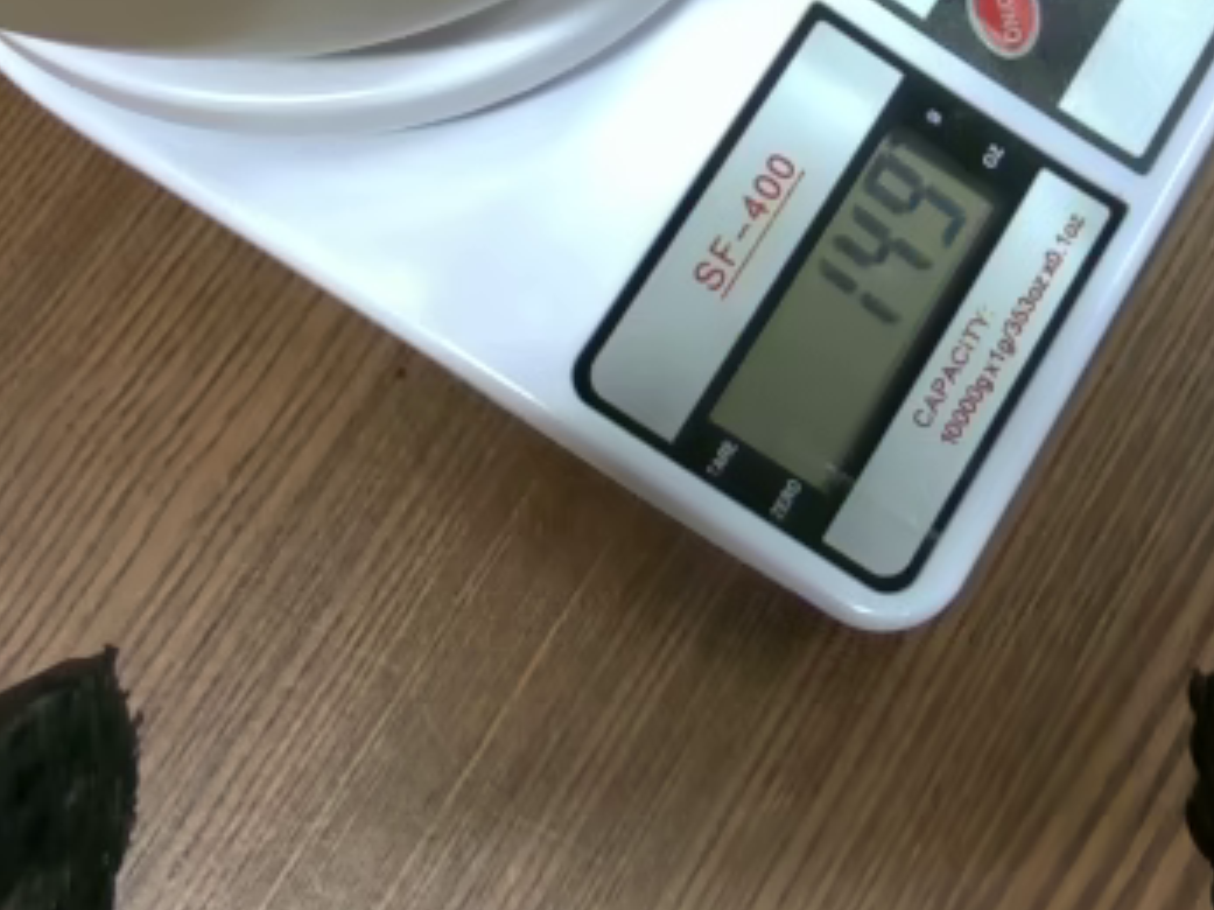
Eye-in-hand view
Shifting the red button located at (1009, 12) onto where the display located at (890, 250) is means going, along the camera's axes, 19 mm left, 36 mm down and 7 mm back.
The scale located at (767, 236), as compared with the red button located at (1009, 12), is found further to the left in the image.
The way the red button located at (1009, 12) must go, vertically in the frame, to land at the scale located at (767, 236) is down.
